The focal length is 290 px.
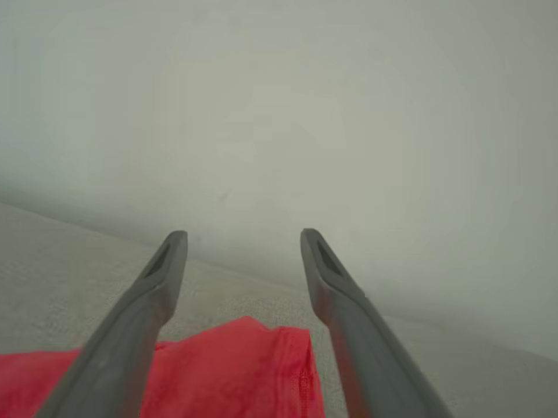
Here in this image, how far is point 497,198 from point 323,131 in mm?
200

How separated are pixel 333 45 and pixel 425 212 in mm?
202

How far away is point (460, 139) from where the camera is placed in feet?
0.957

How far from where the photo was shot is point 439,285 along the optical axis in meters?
0.385

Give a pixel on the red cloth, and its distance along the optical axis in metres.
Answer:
(242, 372), 0.190 metres

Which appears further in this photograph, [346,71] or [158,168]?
[158,168]

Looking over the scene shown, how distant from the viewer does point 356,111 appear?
11.45 inches

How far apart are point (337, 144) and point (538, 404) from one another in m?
0.294

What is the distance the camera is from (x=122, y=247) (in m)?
0.278

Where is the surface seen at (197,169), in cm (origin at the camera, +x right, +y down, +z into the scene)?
(-9.9, -4.9, 34.4)

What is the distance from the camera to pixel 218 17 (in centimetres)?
26.4

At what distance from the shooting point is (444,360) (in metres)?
0.249

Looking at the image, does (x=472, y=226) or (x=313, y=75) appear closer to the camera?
(x=313, y=75)

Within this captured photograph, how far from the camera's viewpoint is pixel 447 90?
10.74 inches

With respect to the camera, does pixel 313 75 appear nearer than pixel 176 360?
No

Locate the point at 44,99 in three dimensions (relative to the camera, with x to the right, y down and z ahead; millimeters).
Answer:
(-283, -134, 321)

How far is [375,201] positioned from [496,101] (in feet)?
0.456

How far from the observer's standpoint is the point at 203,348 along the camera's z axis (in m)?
0.199
